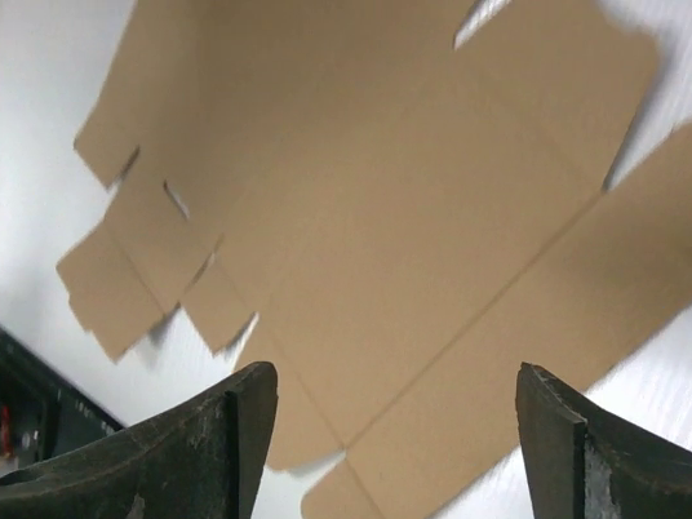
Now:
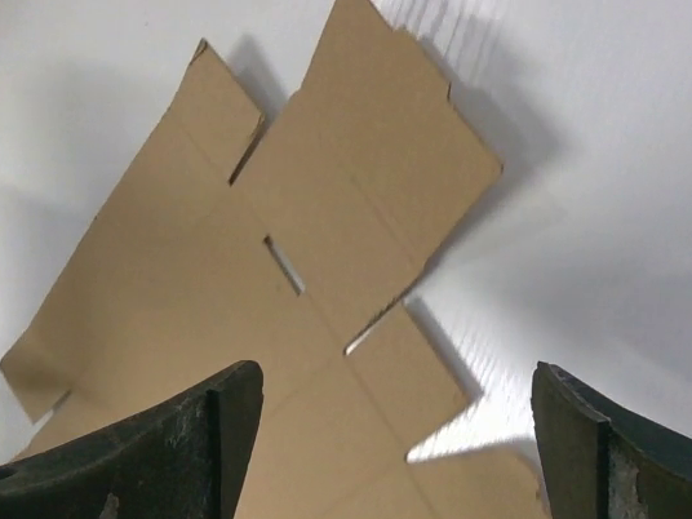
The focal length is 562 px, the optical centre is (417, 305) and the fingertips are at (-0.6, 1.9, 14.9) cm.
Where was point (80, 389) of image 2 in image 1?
[147, 150]
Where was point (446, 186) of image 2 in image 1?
out of view
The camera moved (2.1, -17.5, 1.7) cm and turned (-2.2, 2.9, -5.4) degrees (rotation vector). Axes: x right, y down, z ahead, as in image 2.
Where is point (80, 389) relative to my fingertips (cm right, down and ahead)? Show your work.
Same point in image 1: (147, 150)
Lens distortion: small
With the camera's turn undone = (147, 150) rotated by (2.2, -2.9, 5.4) degrees = (125, 95)
Shift in y = 95 - 389 = -294 px
Pixels from centre = 95 - 305 = -210 px
Depth = (focal length · move down - pixels from centre · move ahead) / shift = (562 · (-17.5) - (-210) · 1.7) / (-294) = (-9835 - (-357)) / (-294) = -9478 / (-294) = 32.2 cm
Right of the camera ≈ -19.5 cm
Down from the camera ≈ 4.8 cm
Offset = (right, down, depth) - fingertips = (-19.5, 4.8, 32.2) - (-0.6, 1.9, 14.9) = (-18.9, 2.9, 17.3) cm
Between the fingers? no
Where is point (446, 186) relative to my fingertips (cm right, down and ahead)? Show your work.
Same point in image 1: out of view, so can't triangulate
Depth by eye ≈ 20.2 cm
Right of the camera = (x - centre x) · depth / focal length = (446 - 417) · 20.2 / 562 = 1.0 cm
Down from the camera = (y - centre y) · depth / focal length = (186 - 305) · 20.2 / 562 = -4.3 cm
Offset = (right, down, depth) - fingertips = (1.0, -4.3, 20.2) - (-0.6, 1.9, 14.9) = (1.6, -6.2, 5.3) cm
Between the fingers? no
